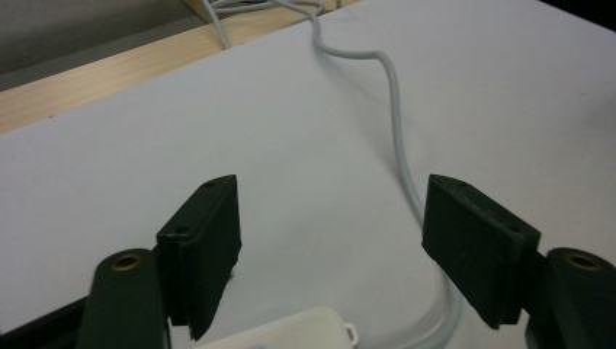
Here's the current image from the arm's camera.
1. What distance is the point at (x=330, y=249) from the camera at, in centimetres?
It's 22.1 centimetres away.
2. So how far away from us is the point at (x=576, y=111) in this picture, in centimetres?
That's 31.9 centimetres.
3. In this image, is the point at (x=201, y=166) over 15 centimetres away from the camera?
Yes
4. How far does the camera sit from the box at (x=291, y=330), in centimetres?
Depth: 15.7 centimetres.
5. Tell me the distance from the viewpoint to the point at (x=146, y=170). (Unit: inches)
The depth is 10.0 inches.
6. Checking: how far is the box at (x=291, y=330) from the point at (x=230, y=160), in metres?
My estimate is 0.150 metres.
